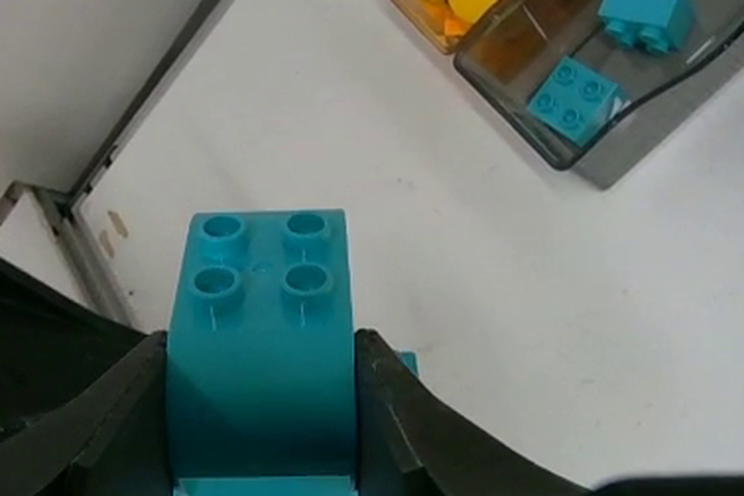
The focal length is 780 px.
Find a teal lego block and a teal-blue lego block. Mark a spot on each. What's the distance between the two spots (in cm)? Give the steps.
Teal lego block: at (258, 386), depth ≈ 12.7 cm
Teal-blue lego block: at (648, 14), depth ≈ 34.0 cm
Difference in the image plane ≈ 20.4 cm
Depth difference = 34.0 - 12.7 = 21.3 cm
Total distance = sqrt(difference in the image plane^2 + depth difference^2) = sqrt(20.4^2 + 21.3^2) = 29.5 cm
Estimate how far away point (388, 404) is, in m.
0.102
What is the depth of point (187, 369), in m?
0.128
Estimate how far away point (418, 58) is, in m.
0.450
